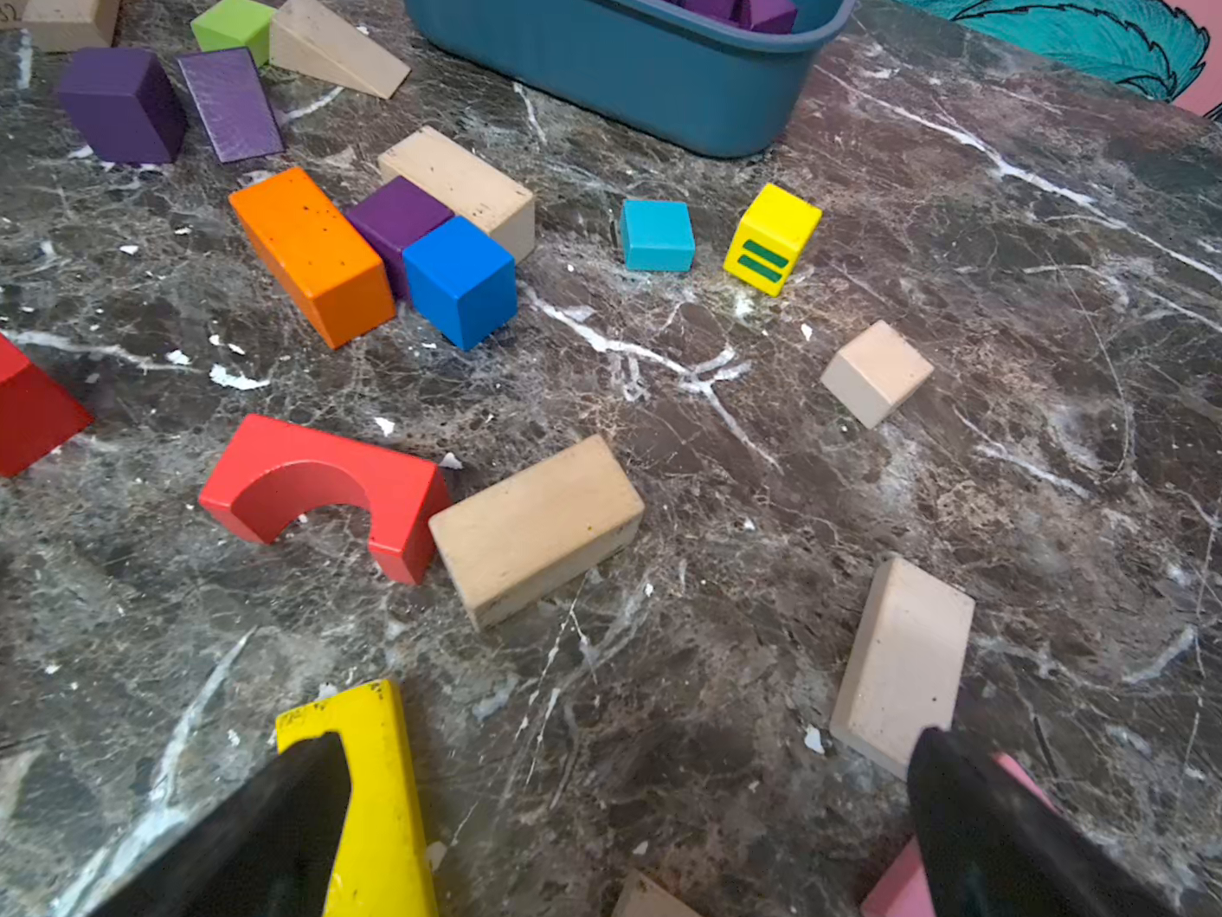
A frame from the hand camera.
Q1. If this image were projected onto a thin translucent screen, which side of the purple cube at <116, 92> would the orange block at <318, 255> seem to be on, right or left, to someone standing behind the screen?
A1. Left

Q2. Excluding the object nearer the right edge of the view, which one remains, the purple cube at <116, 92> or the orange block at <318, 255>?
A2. The purple cube

